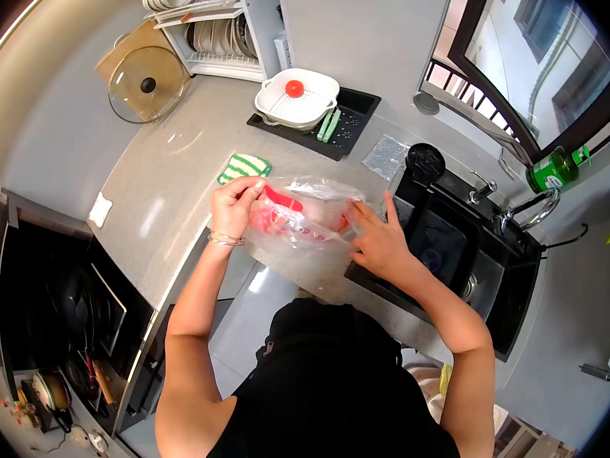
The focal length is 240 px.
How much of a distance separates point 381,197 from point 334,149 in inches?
7.84

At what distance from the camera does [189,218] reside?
2.182 ft

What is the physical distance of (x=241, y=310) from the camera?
137.5cm

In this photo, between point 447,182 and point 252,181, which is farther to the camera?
point 447,182

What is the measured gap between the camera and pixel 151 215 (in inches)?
26.32

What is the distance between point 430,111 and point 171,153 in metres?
0.864

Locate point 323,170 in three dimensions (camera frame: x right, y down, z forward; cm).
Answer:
(5.4, -16.6, 65.9)

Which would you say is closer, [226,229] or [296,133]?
[226,229]

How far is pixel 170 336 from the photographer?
310mm

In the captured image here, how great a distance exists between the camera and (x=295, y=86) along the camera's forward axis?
0.662m

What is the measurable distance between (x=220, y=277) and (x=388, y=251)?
0.885ft

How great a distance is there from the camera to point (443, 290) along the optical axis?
0.308m

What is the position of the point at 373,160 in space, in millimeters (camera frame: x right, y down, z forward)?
(203, -200, 651)

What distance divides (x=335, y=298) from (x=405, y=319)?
0.201 metres

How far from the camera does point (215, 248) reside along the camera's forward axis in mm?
335

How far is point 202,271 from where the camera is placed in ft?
1.083

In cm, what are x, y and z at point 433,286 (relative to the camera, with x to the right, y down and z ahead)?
(19.5, 8.6, 31.1)

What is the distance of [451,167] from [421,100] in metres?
0.229

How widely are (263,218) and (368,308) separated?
36.0 cm

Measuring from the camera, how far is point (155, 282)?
2.001ft

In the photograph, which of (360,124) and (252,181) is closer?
(252,181)
